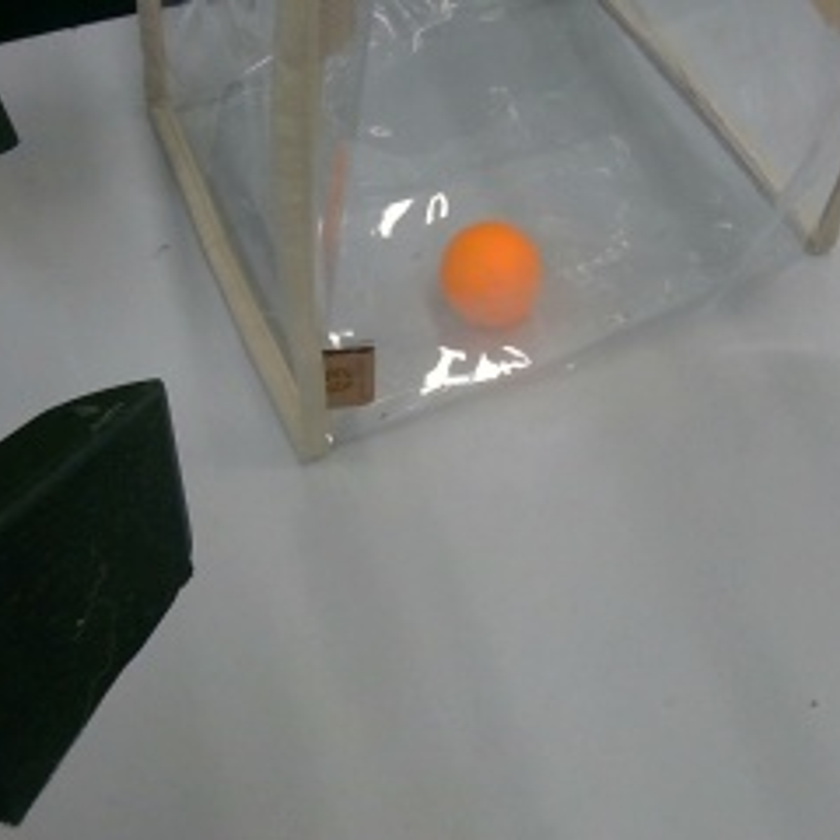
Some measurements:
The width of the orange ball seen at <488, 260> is 4.0 cm.
